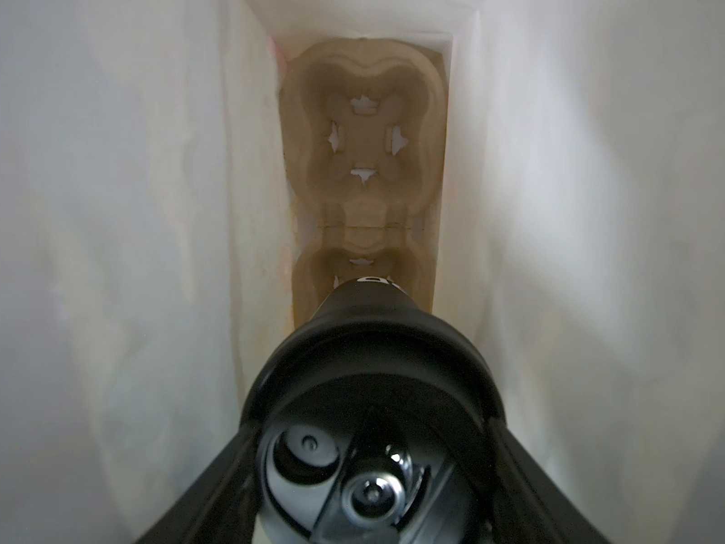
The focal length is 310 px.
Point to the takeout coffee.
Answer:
(370, 358)

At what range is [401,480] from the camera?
0.247 feet

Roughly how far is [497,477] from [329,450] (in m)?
0.041

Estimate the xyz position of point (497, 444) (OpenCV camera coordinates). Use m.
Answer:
(0.034, 0.040, 0.076)

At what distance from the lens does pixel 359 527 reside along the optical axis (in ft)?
0.250

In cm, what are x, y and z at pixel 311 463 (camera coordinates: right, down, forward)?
(-1.2, 4.5, 7.8)

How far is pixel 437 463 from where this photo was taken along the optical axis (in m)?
0.076

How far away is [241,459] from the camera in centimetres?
7.4

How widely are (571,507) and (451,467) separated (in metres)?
0.026

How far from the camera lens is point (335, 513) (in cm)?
7.6

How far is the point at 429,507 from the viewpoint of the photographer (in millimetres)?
76

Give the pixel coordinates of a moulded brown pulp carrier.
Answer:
[361,118]

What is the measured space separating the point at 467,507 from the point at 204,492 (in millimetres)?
62

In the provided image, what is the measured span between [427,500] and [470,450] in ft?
0.052

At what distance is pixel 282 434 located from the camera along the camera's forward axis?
0.253 feet

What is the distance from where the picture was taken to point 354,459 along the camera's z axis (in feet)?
0.249
